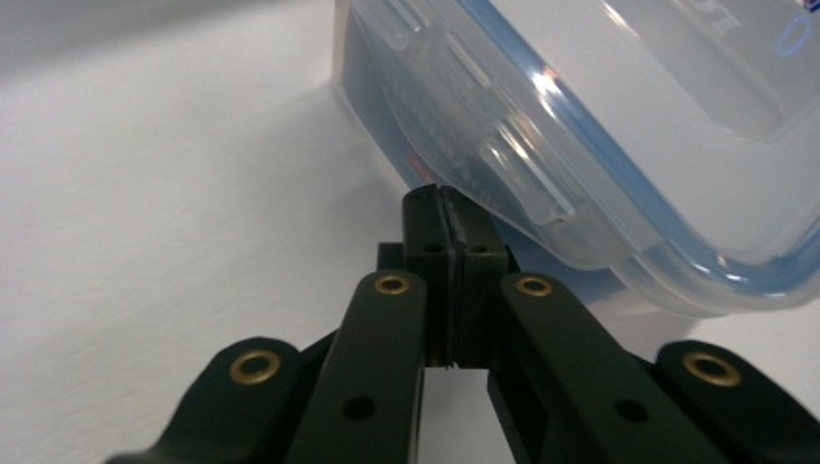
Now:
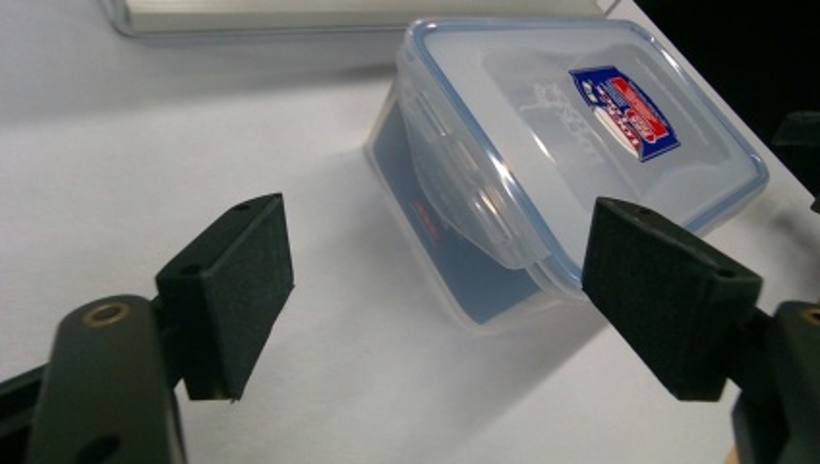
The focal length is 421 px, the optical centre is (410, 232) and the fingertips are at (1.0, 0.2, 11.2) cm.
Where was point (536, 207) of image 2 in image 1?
[616, 141]
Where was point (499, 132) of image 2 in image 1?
[528, 5]
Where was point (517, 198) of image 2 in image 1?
[573, 127]
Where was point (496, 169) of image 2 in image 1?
[524, 75]
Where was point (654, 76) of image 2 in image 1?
out of view
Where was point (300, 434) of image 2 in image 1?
out of view
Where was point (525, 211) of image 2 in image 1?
[593, 153]
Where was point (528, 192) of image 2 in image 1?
[595, 111]
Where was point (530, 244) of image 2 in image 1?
[614, 221]
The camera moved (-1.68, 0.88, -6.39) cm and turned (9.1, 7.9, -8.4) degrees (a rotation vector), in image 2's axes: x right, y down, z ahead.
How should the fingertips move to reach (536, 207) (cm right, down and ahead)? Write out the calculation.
Match in image 1: (616, 141)
Lens distortion: small
With the camera's turn undone = (616, 141) rotated by (-9.1, -7.9, 8.4) degrees = (551, 237)
Parallax in y = 237 − 207 = 30 px
Pixels from centre = 237 − 232 = 5 px
Depth = (focal length × move down − pixels from centre × move ahead) / parallax = (421 × 0.88 − 5 × (-6.39)) / 30 = (370.48 − (-31.95)) / 30 = 402.43 / 30 = 13.4 cm
Right of the camera = (x − centre x) × depth / focal length = (536 − 410) × 13.4 / 421 = 4.0 cm
Down from the camera = (y − centre y) × depth / focal length = (207 − 232) × 13.4 / 421 = -0.8 cm
Offset = (right, down, depth) − fingertips = (4.0, -0.8, 13.4) − (1.0, 0.2, 11.2) = (3.0, -1.0, 2.2) cm
Between the fingers? no
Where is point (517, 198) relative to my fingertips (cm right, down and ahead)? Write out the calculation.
Match in image 1: (573, 127)
Lens distortion: small
With the camera's turn undone = (573, 127) rotated by (-9.1, -7.9, 8.4) degrees = (514, 218)
Parallax in y = 218 − 198 = 20 px
Pixels from centre = 218 − 232 = -14 px
Depth = (focal length × move down − pixels from centre × move ahead) / parallax = (421 × 0.88 − (-14) × (-6.39)) / 20 = (370.48 − 89.46) / 20 = 281.02 / 20 = 14.1 cm
Right of the camera = (x − centre x) × depth / focal length = (517 − 410) × 14.1 / 421 = 3.6 cm
Down from the camera = (y − centre y) × depth / focal length = (198 − 232) × 14.1 / 421 = -1.1 cm
Offset = (right, down, depth) − fingertips = (3.6, -1.1, 14.1) − (1.0, 0.2, 11.2) = (2.6, -1.3, 2.9) cm
Between the fingers? no
